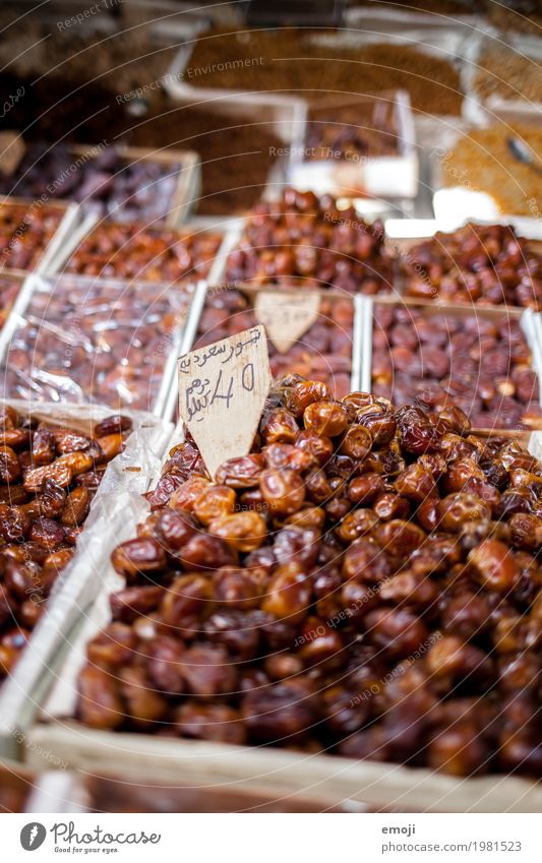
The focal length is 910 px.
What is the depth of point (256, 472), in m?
0.745
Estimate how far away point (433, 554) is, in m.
0.711
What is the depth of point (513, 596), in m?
0.705
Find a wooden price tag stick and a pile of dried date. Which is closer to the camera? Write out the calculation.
Wooden price tag stick: pixel (225, 395), depth: about 79.1 cm
Pile of dried date: pixel (335, 592), depth: about 70.2 cm
Comparison: 70.2 < 79.1
Answer: pile of dried date
